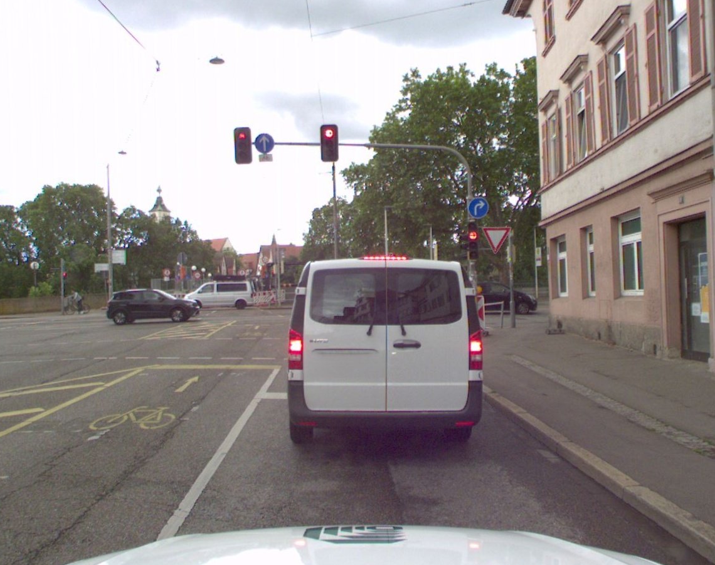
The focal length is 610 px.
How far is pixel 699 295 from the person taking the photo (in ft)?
36.2

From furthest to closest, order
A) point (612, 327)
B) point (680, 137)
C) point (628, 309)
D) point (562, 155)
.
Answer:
point (562, 155) → point (612, 327) → point (628, 309) → point (680, 137)

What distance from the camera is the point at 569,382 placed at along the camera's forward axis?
31.4 ft

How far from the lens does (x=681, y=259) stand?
1142 cm

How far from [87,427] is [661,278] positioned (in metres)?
10.1

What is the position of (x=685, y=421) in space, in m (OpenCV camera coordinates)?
(3.62, 1.53, 6.78)

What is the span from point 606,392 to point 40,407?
7789 mm

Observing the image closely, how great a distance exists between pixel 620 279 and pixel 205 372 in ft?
31.1

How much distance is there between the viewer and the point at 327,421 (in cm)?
541

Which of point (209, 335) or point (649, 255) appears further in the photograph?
point (209, 335)

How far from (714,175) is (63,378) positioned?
443 inches

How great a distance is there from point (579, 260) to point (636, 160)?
4.23m

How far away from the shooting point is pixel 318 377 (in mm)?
5551

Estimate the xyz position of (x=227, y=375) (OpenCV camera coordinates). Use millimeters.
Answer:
(-2354, 1658, 10863)

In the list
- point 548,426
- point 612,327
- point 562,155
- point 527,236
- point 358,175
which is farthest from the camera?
point 527,236

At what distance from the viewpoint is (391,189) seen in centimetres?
4243

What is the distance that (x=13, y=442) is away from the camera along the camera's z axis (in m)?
6.25

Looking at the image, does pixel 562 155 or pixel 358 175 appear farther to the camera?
pixel 358 175

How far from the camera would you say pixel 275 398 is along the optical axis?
859cm

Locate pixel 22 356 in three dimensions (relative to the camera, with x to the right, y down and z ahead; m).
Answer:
(-8.19, 1.78, 14.63)

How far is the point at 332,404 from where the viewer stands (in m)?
5.54

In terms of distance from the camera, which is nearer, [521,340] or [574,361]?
[574,361]

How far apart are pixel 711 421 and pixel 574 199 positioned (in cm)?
1050
